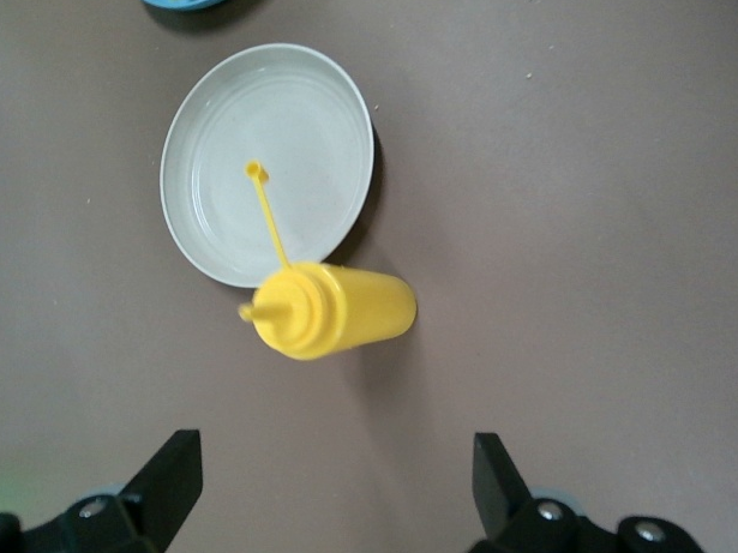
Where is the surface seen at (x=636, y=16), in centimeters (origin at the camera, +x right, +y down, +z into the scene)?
(18.0, -17.5, 30.6)

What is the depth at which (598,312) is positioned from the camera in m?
0.305

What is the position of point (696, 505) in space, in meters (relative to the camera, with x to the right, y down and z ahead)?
(0.201, 0.141, 0.282)

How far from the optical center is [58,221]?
48.1 cm

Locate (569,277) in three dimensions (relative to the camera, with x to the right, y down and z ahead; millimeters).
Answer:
(136, 1, 312)

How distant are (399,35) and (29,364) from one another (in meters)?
0.488

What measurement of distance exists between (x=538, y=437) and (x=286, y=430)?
19.5cm

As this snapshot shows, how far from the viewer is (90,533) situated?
0.321 feet

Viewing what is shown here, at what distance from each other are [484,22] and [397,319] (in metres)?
0.231

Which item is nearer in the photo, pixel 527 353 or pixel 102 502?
pixel 102 502

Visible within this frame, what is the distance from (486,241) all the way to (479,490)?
22.0 centimetres

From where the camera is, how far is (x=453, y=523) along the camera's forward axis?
0.328 meters

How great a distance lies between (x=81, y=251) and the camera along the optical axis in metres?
0.468

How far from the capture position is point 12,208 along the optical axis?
1.657 ft

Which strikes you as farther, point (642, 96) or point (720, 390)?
point (642, 96)

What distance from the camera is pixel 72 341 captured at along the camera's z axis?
1.530 feet

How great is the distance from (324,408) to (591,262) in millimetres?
224

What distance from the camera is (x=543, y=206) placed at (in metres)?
0.321

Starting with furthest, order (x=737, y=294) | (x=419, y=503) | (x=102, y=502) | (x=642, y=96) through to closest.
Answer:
(x=419, y=503), (x=642, y=96), (x=737, y=294), (x=102, y=502)

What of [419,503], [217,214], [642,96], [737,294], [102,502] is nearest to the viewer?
[102,502]

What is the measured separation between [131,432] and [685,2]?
55.5cm

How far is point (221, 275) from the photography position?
1.244 feet

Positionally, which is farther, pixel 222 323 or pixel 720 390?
pixel 222 323
